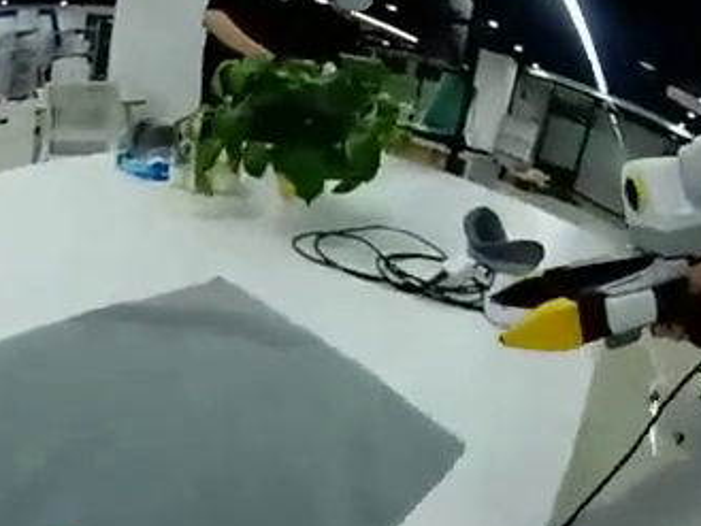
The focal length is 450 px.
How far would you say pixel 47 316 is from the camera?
377mm

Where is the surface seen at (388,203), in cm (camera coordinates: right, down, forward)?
(8.9, -14.0, 104.7)

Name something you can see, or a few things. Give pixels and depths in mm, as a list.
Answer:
- grey towel (64, 461): 236 mm
- person (267, 3): 1457 mm

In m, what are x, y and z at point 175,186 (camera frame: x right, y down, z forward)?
(-0.338, -0.160, 0.838)

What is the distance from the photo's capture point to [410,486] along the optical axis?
0.30m

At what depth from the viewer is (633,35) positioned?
3.75m

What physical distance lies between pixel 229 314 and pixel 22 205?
505 mm

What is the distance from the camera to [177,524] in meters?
0.22

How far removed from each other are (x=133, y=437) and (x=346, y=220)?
0.63 meters

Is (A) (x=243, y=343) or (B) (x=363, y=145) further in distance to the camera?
(B) (x=363, y=145)

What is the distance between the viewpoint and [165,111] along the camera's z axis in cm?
291.5

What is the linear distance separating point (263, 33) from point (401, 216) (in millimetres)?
994

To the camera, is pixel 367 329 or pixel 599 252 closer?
pixel 367 329

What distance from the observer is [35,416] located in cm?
26.2

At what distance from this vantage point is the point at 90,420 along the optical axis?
27.7cm

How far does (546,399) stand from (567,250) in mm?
796

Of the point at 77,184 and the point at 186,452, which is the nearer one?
the point at 186,452

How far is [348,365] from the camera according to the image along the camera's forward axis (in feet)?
1.39
